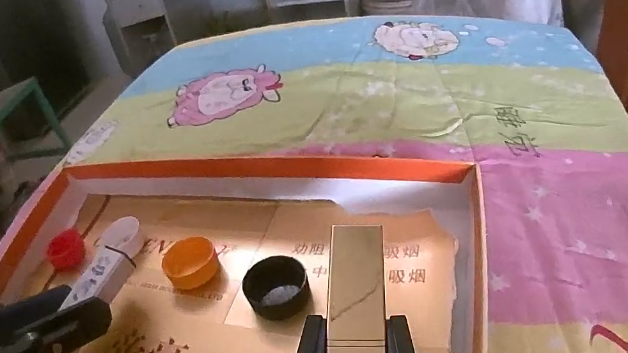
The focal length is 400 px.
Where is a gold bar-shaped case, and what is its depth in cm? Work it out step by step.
Location: (357, 313)
Opposite edges: (328, 315), (385, 315)
Span in the image = 385 − 328 = 57 px
True span ≈ 1.7 cm
Distance = focal length × true span ÷ span in the image = 400 × 1.7 ÷ 57 = 11.9 cm
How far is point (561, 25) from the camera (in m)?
1.057
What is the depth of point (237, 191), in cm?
23.0
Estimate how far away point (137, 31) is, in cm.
157.0
